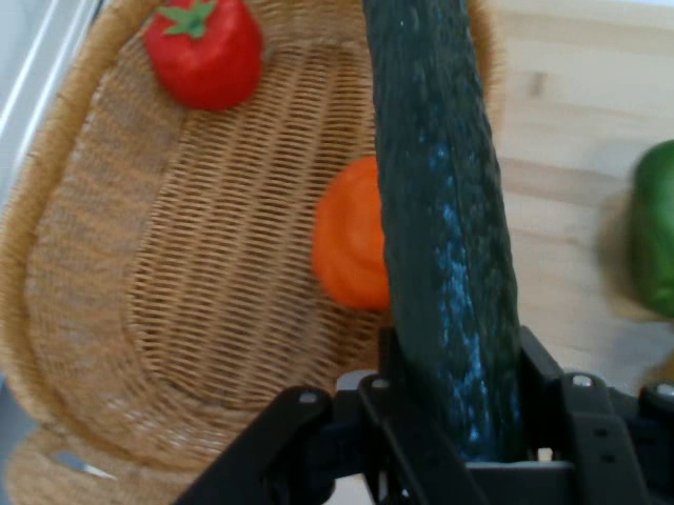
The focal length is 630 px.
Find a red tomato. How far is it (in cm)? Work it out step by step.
Pixel: (203, 51)
Opposite edges: (149, 55), (261, 55)
Size in pixels = 261 - 149 = 112 px
Actual size: about 7.5 cm
Distance from the camera = focal length * actual size / size in pixels = 630 * 7.5 / 112 = 42.2 cm
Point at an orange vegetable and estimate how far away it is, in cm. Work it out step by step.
Pixel: (353, 247)
Opposite edges: (341, 173), (353, 308)
Size in pixels = sqrt((353 - 341)^2 + (308 - 173)^2) = 136 px
Actual size: about 7.2 cm
Distance from the camera = focal length * actual size / size in pixels = 630 * 7.2 / 136 = 33.4 cm
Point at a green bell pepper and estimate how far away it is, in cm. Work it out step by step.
Pixel: (653, 231)
Opposite edges: (649, 149), (649, 309)
Size in pixels = 309 - 149 = 160 px
Actual size: about 8.2 cm
Distance from the camera = focal length * actual size / size in pixels = 630 * 8.2 / 160 = 32.3 cm
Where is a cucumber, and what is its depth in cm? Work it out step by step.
Pixel: (442, 231)
Opposite edges: (386, 237), (505, 222)
Size in pixels = sqrt((505 - 386)^2 + (237 - 222)^2) = 120 px
Actual size: about 2.9 cm
Distance from the camera = focal length * actual size / size in pixels = 630 * 2.9 / 120 = 15.2 cm
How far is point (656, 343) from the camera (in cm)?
33.7
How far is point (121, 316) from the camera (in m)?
0.397
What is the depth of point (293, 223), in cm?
40.6
